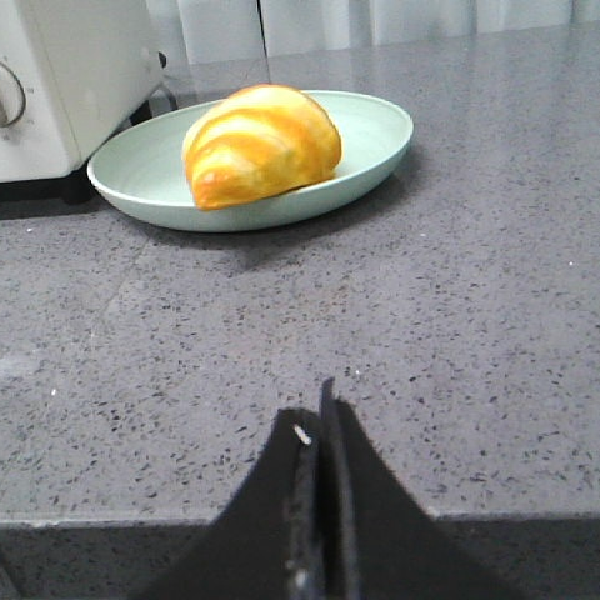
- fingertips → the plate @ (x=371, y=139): 31.3 centimeters.
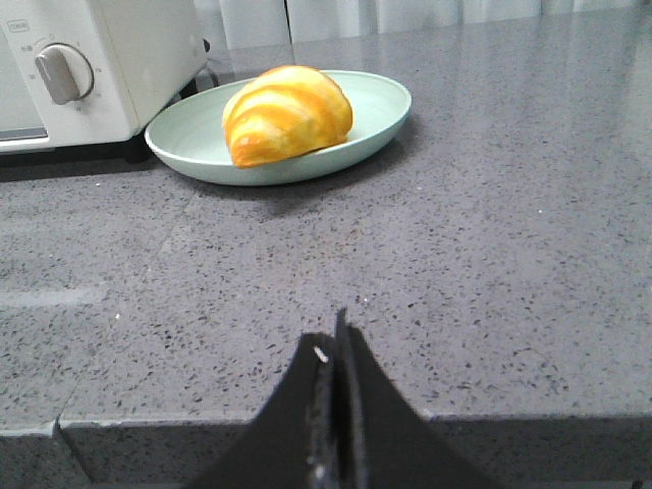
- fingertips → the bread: 19.4 centimeters.
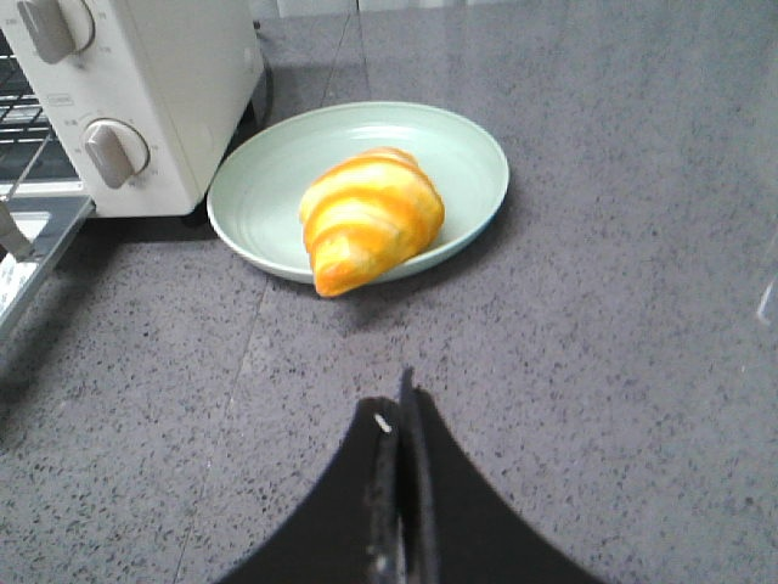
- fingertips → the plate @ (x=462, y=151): 33.6 centimeters.
